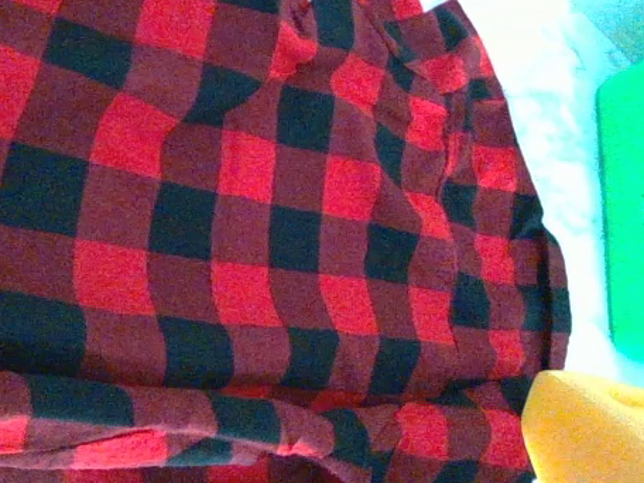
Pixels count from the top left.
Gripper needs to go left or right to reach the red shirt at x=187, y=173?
Left, no doubt.
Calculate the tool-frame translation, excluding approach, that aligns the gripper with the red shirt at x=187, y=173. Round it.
You'd move 4 cm left and 5 cm down.
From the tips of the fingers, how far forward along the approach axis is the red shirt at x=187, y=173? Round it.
22 cm.
